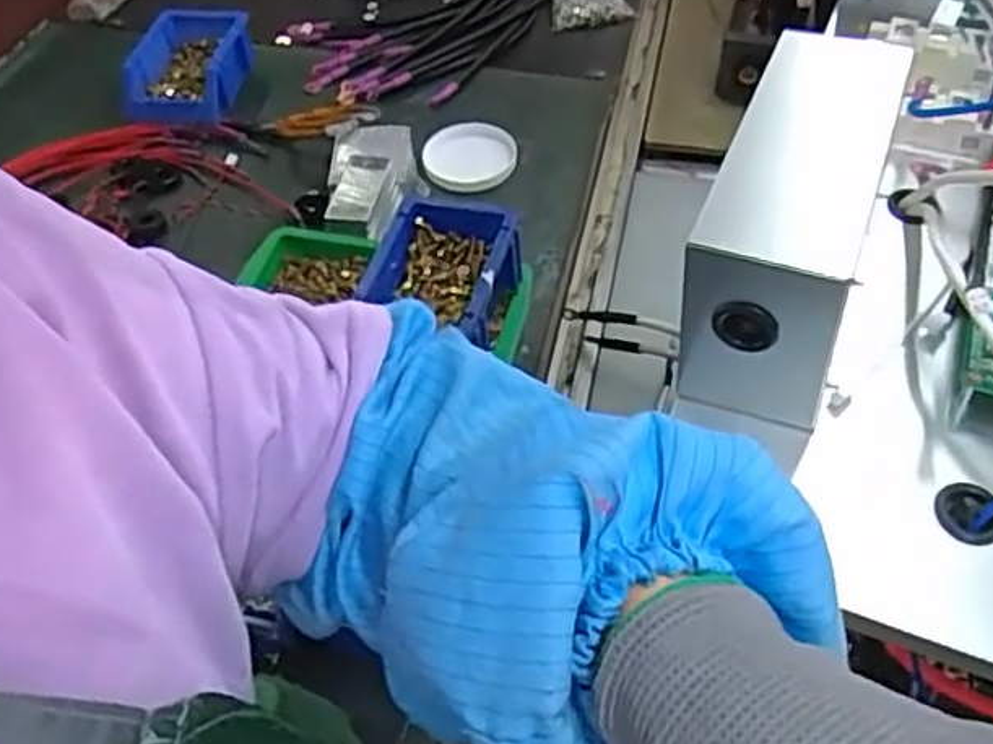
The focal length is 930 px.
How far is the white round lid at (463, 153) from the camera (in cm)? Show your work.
Edge pixels: (420, 158), (518, 158)
Physical size ≈ 10.7 cm
Size in pixels = 518 − 420 = 98 px
Distance = focal length × physical size ÷ size in pixels = 930 × 10.7 ÷ 98 = 101.5 cm
